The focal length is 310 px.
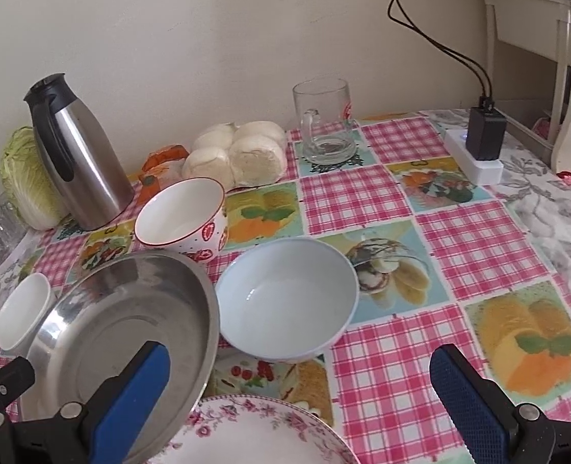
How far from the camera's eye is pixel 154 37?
46.6 cm

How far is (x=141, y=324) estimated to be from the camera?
27.4 centimetres

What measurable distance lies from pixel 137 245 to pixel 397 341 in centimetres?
35.6

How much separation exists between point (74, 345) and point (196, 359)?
162 mm

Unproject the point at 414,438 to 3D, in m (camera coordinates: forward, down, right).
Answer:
(0.176, 0.148, 0.093)

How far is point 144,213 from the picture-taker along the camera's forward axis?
0.357m

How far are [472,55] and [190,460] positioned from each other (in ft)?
2.600

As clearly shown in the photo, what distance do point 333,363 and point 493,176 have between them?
327 millimetres

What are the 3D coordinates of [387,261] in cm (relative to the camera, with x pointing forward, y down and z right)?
(30.4, 3.0, 10.3)

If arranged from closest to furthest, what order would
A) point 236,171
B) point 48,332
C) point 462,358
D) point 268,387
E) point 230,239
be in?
point 462,358 → point 268,387 → point 48,332 → point 230,239 → point 236,171

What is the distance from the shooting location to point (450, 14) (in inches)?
17.72

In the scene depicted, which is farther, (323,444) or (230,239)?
(230,239)

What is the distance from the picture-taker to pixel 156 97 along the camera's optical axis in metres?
0.544

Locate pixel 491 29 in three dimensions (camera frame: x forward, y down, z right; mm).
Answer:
(436, -426, 412)

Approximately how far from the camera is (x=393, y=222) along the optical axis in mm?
342

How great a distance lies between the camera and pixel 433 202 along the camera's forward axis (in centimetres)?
35.1

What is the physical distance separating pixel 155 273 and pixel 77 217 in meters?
0.303

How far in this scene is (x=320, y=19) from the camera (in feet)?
1.568

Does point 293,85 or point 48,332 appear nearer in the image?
point 48,332

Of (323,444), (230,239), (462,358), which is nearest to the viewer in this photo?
(462,358)

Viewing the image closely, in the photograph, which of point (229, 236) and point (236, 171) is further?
point (236, 171)

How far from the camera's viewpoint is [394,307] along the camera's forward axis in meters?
0.264

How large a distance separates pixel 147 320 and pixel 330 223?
8.91 inches
